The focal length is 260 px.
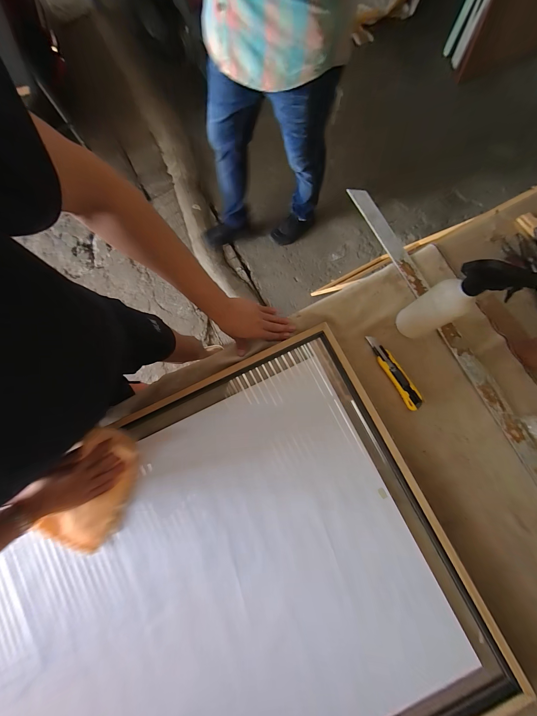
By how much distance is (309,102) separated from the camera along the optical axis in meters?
0.746

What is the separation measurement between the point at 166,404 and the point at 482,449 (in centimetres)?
63.5

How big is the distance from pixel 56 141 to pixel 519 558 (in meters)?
0.921

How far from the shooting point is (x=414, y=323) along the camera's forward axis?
49.6 cm

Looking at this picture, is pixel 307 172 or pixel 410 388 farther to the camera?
pixel 307 172

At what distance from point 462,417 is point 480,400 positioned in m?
0.054

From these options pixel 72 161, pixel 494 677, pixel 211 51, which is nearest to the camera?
pixel 72 161

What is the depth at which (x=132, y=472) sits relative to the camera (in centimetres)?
50.8

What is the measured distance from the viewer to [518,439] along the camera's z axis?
19.67 inches

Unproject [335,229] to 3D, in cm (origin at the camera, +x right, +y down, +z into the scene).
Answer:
(37.6, -72.4, 144.0)

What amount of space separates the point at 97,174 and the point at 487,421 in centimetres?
74.0

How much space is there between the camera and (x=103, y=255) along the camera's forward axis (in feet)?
4.783

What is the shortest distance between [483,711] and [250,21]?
1422 mm

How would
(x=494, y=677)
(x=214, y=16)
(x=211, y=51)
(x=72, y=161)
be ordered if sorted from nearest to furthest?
1. (x=72, y=161)
2. (x=494, y=677)
3. (x=214, y=16)
4. (x=211, y=51)

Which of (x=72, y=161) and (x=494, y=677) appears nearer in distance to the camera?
(x=72, y=161)

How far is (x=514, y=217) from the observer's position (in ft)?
1.963

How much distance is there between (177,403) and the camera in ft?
1.754

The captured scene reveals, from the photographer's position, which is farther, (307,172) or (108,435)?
(307,172)

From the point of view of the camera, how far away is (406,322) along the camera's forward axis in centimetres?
51.0

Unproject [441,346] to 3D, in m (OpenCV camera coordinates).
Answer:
(0.364, -0.023, 0.539)

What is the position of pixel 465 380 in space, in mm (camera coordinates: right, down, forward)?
(405, 47, 525)

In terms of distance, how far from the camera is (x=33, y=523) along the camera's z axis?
0.453m

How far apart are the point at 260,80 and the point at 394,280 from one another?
0.654 m
